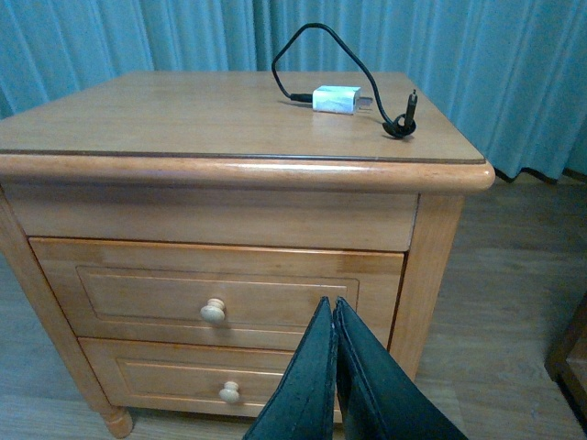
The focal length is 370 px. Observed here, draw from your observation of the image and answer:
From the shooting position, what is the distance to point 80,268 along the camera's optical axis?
1.252 feet

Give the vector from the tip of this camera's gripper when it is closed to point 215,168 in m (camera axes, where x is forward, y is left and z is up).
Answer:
(0.190, 0.070, 0.067)

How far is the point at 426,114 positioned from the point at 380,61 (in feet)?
2.94

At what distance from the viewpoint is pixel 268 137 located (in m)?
0.33

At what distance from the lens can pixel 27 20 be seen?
3.805 feet

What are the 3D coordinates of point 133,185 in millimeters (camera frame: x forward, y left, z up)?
(319, 141, 34)

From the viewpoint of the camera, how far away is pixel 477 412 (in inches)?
24.62

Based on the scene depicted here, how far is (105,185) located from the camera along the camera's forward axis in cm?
32.1

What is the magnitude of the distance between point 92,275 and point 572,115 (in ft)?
4.90

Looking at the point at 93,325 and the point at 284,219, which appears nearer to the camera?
the point at 284,219

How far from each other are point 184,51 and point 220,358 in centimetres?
108.0

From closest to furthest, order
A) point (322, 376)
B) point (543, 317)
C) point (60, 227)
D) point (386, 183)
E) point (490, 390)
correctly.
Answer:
point (322, 376) → point (386, 183) → point (60, 227) → point (490, 390) → point (543, 317)

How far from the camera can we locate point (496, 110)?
1216mm

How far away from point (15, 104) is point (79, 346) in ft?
4.24

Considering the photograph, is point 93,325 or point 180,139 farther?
point 93,325

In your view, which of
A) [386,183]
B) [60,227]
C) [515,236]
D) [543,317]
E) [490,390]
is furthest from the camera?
[515,236]

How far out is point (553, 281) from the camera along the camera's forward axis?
92.1 centimetres

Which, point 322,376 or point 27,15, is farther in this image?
point 27,15

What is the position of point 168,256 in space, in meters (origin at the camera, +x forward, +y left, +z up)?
(0.361, 0.125, -0.031)

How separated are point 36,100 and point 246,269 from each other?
138.8cm

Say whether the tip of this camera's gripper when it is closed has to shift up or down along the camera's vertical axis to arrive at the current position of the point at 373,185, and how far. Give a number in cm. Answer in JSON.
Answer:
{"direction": "up", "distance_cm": 5.3}

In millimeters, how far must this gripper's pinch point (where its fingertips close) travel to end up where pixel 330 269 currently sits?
253

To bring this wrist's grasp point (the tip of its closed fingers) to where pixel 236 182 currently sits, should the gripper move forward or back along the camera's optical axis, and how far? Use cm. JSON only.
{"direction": "forward", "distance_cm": 19.5}

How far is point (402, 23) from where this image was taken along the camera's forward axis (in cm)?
111.2

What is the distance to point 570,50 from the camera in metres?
1.12

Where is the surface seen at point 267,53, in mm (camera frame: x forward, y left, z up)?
(1200, 88, 565)

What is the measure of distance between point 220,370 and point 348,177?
313 mm
